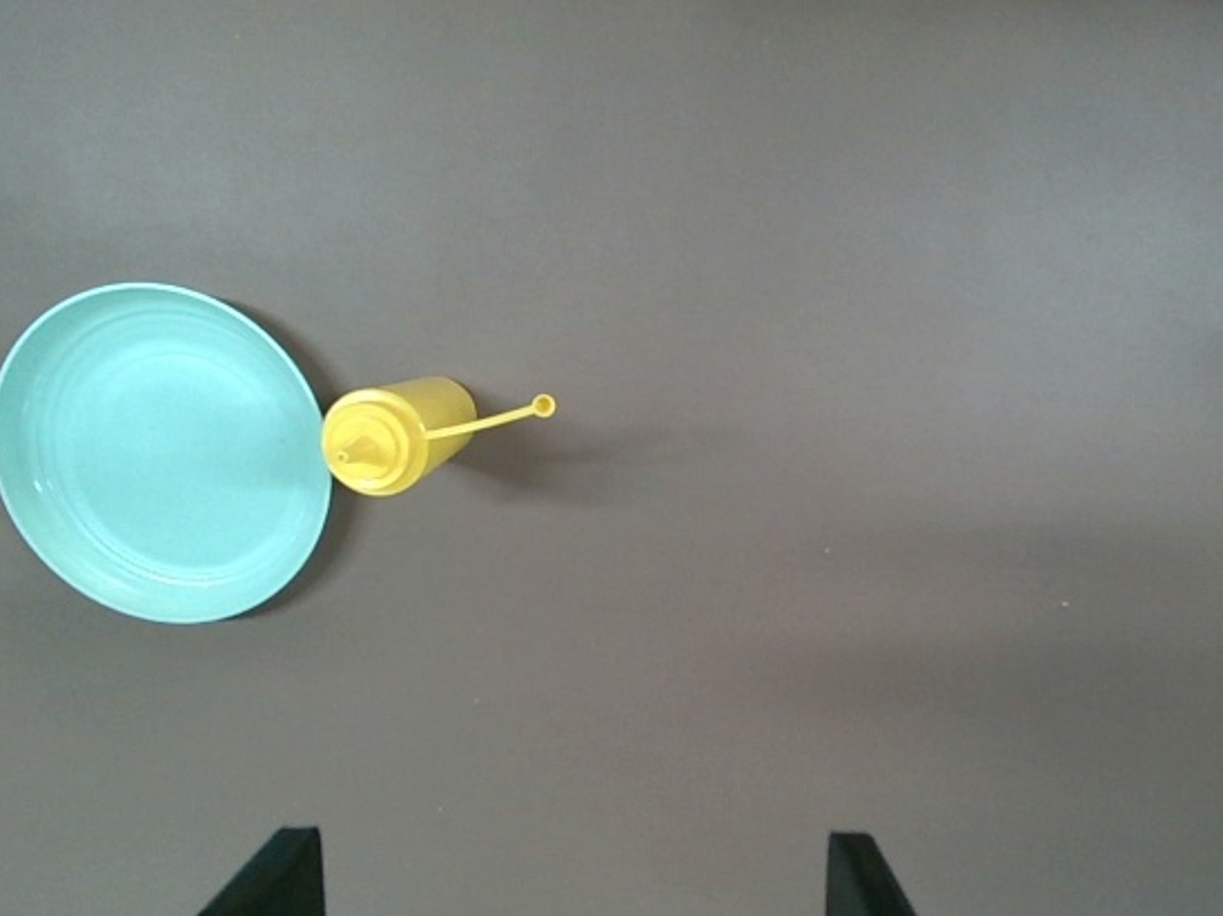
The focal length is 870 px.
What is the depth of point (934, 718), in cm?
55.8
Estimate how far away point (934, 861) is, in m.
0.582
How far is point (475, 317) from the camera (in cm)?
50.2
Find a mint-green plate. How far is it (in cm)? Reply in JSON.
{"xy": [157, 429], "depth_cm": 51.5}
